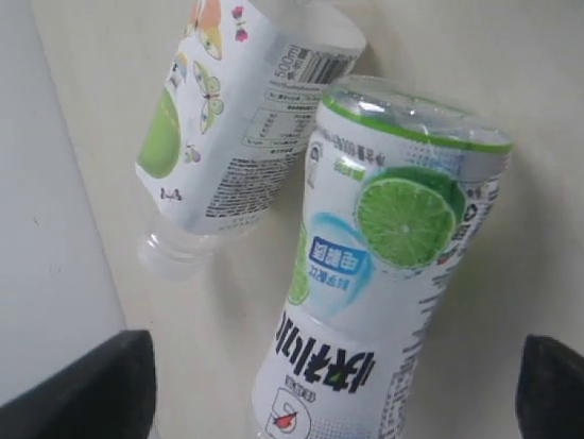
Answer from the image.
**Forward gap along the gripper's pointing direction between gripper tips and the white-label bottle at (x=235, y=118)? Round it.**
0.12 m

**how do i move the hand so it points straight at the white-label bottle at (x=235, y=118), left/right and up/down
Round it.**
0.04 m left and 0.04 m up

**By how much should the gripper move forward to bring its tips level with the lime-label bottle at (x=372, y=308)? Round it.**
0.06 m

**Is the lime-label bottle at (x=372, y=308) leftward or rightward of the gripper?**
right

